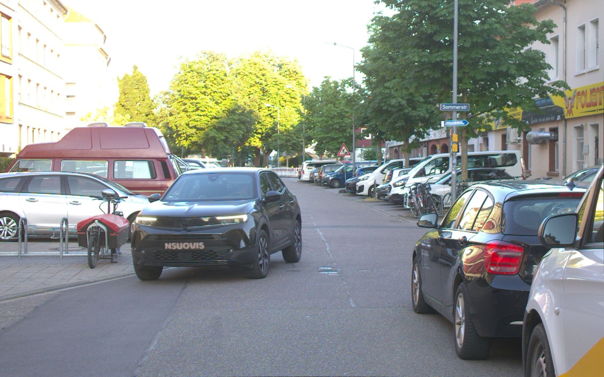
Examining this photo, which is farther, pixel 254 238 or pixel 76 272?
pixel 76 272

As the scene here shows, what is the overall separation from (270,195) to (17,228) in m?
8.32

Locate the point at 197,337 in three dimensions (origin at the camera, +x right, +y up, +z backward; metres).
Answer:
(-0.93, -1.38, -9.77)

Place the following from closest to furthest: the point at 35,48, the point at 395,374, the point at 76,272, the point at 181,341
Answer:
the point at 395,374 < the point at 181,341 < the point at 76,272 < the point at 35,48

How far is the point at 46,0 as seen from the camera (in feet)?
238

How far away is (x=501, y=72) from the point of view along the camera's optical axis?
32592mm

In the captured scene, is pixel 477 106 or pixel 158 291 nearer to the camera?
pixel 158 291

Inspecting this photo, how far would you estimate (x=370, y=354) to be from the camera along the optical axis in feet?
29.4

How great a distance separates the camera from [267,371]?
8195 mm

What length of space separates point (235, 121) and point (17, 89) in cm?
1952

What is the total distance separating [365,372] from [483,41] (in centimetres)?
2502

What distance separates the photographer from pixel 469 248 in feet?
28.0

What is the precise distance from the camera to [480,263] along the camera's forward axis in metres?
8.12

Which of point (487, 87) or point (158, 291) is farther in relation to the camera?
point (487, 87)

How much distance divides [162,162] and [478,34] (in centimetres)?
1224

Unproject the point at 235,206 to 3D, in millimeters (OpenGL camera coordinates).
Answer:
(-873, -292, -14638)

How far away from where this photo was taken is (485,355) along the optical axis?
8.34 metres

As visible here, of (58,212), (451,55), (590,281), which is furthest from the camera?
(451,55)

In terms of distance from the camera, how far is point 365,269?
637 inches

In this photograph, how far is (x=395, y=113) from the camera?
48189 millimetres

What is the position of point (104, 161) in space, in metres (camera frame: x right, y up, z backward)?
(-4.46, 0.53, -24.61)

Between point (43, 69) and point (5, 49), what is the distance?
11310 mm

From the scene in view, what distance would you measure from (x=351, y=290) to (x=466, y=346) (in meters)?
4.99
